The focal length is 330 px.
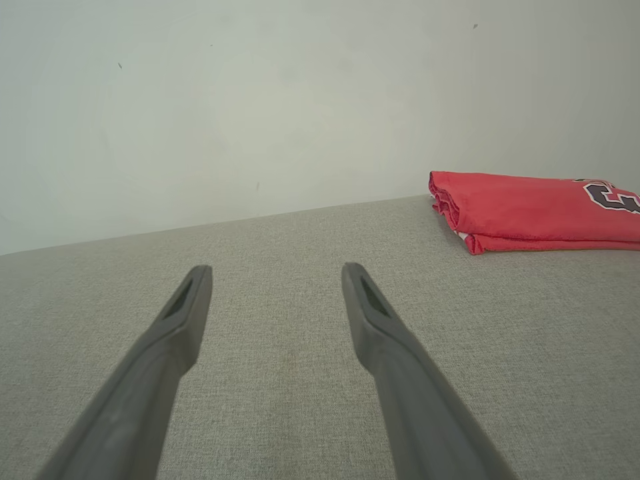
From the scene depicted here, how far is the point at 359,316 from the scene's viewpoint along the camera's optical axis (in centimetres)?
9.1

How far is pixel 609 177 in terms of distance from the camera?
62.4 centimetres

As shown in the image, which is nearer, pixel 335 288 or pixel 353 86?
pixel 335 288

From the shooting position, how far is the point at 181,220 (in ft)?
2.138

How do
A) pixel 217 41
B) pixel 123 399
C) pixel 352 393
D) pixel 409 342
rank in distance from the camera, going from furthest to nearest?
pixel 217 41
pixel 352 393
pixel 409 342
pixel 123 399

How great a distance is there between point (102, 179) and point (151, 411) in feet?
2.277

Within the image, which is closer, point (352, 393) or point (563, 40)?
point (352, 393)

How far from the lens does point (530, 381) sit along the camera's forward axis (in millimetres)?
202

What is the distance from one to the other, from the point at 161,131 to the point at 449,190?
1.616 ft

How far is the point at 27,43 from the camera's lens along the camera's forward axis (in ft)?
1.676

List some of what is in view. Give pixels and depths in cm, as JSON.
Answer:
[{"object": "folded garment", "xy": [564, 213], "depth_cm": 32.9}]

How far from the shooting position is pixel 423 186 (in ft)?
2.064

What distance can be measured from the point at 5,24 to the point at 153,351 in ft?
2.475

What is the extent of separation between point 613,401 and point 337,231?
0.271 m

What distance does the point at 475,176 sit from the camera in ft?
1.367

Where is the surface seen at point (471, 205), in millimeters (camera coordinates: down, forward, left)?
(-34, 341, -151)

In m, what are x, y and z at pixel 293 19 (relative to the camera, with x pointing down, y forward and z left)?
(-0.335, 0.514, 0.040)

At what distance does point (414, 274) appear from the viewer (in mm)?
301
